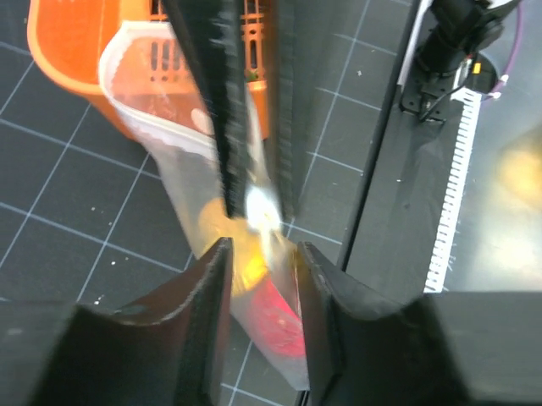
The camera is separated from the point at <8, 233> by 41.7 cm.
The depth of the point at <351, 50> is 51.7 cm.
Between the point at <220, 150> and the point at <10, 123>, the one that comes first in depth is the point at <220, 150>.
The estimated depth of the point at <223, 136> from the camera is 7.8 cm.
